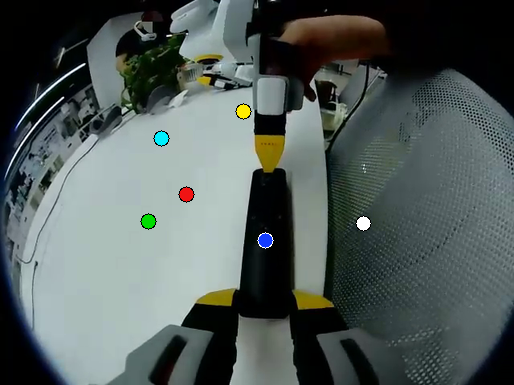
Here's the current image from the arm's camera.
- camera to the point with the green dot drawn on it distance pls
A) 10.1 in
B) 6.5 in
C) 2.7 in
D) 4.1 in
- B
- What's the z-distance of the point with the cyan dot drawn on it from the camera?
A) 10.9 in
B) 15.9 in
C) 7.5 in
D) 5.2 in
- A
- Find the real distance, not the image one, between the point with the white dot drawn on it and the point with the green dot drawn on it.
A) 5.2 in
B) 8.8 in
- B
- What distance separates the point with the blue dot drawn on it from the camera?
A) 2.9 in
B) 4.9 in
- B
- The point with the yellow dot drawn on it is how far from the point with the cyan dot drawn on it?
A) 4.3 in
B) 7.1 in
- B
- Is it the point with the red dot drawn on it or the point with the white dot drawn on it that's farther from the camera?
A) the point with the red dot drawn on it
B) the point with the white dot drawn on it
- A
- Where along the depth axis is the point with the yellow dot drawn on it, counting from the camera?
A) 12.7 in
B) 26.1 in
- A
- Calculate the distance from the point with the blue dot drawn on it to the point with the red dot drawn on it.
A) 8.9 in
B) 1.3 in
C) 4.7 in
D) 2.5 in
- C
